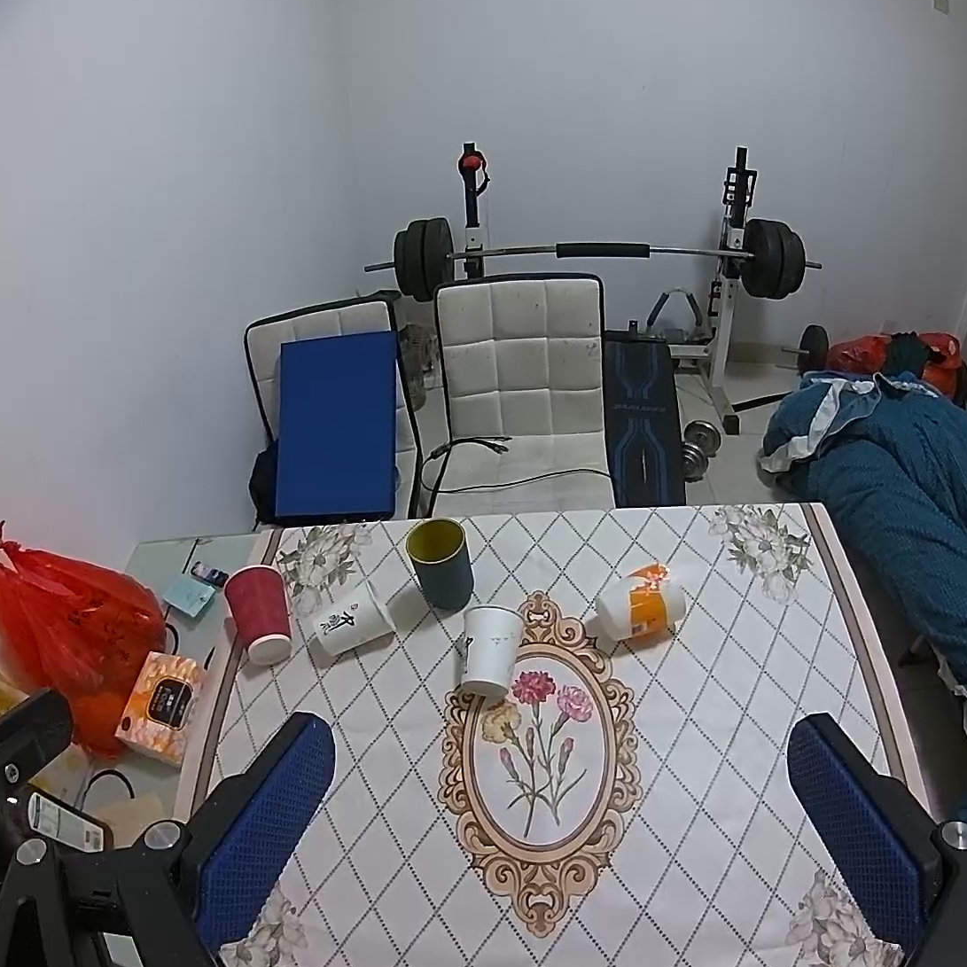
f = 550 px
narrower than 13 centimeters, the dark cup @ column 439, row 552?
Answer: Yes.
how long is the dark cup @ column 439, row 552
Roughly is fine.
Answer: 12 centimeters.
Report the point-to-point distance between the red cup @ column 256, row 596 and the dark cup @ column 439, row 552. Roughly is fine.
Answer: 25 centimeters.
